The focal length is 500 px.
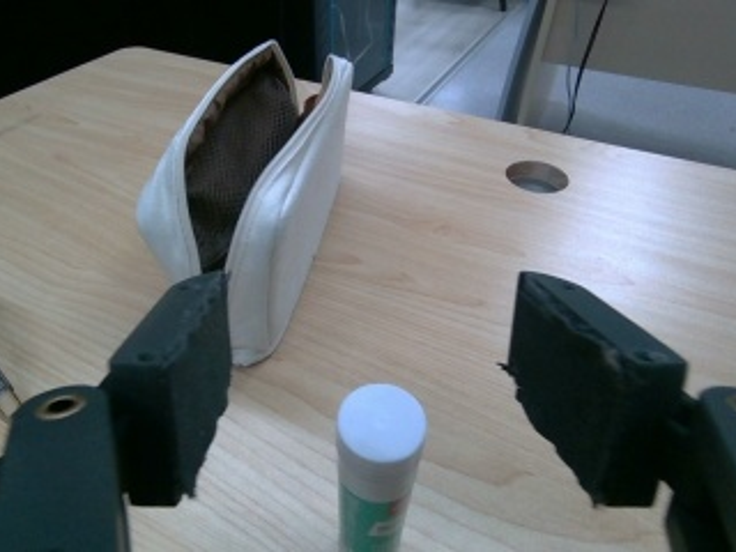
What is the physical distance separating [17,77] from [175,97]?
26.33 inches

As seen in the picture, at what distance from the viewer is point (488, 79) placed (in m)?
2.20

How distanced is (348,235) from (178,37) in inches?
48.15

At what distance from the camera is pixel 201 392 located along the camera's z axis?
7.8 centimetres

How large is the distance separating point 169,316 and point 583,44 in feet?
5.27

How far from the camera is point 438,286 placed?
1.058 ft

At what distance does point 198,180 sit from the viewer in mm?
244

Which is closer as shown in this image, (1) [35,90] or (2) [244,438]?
(2) [244,438]

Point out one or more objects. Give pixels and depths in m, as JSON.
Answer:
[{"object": "white zip pouch", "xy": [288, 231], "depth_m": 0.225}, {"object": "glue stick", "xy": [378, 458], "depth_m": 0.136}]

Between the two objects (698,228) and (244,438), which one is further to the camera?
(698,228)

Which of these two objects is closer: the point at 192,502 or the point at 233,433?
the point at 192,502

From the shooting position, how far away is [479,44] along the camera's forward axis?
2.52m

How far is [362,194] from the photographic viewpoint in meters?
0.40

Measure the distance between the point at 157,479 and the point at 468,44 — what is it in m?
2.76

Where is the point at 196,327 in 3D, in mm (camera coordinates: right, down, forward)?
(-27, 8, 77)

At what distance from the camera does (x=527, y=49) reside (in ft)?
5.16

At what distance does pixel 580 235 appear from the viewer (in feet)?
1.20

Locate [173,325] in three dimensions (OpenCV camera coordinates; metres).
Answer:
(-0.031, 0.008, 0.076)
